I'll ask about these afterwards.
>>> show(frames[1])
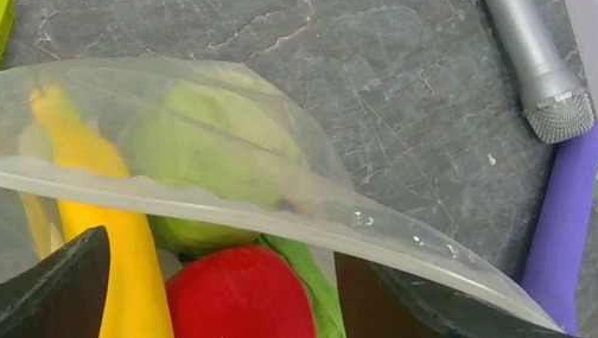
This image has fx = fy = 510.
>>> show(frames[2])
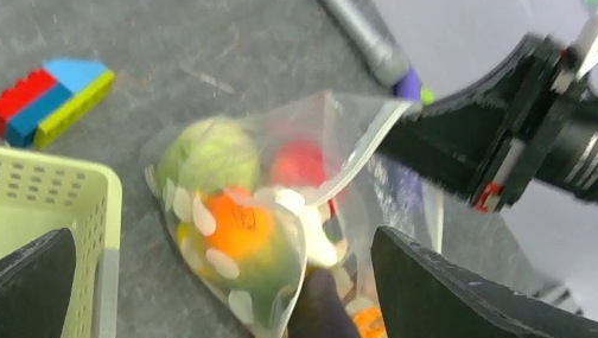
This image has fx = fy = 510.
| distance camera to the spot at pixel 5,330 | 9.4 cm |
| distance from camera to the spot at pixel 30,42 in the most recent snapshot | 47.1 cm |
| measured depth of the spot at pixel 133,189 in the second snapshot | 46.5 cm |
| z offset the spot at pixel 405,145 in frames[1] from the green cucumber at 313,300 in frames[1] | 14.7 cm |
